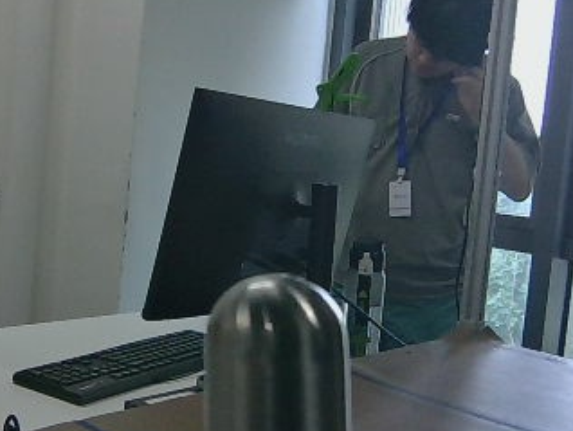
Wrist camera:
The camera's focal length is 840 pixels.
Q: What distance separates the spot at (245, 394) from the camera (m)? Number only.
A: 0.11
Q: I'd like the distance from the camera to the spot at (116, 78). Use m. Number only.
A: 2.48
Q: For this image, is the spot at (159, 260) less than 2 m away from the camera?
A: yep
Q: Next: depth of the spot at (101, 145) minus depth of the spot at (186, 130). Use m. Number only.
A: 1.45
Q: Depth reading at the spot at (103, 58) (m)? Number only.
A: 2.50
